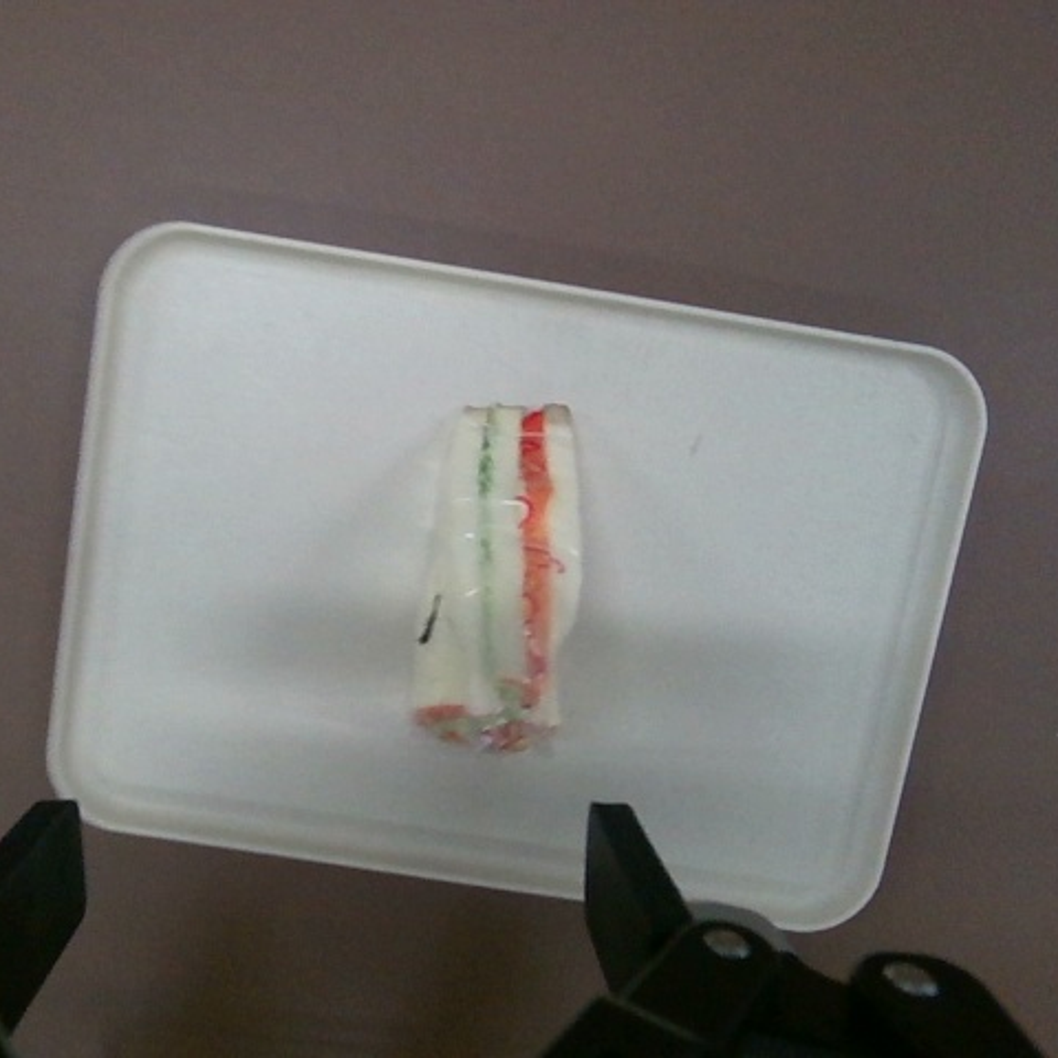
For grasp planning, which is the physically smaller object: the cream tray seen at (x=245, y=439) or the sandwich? The sandwich
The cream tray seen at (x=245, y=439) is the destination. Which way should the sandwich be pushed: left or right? Left
